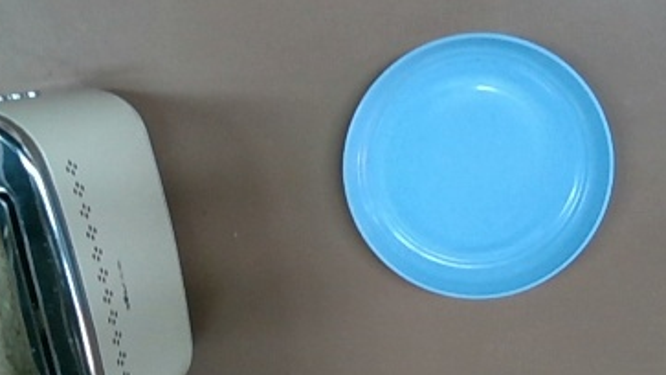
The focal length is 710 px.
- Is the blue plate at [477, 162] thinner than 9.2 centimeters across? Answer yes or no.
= no
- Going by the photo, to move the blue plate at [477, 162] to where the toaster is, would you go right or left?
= left
